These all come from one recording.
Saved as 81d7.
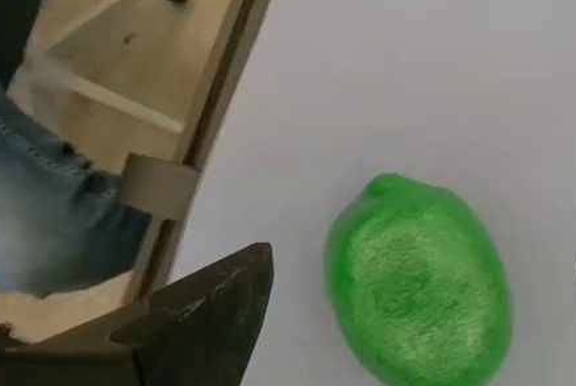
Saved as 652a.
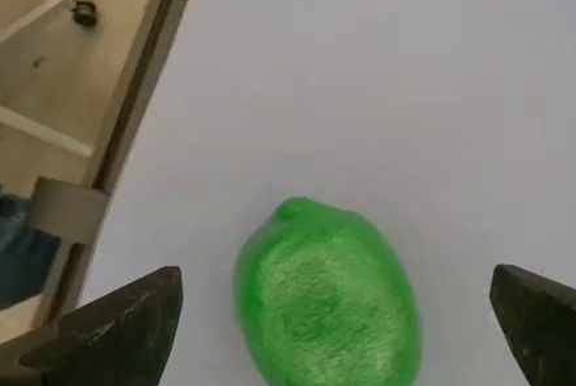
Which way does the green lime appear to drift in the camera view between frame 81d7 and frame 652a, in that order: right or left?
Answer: left
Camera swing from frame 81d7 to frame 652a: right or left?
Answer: right
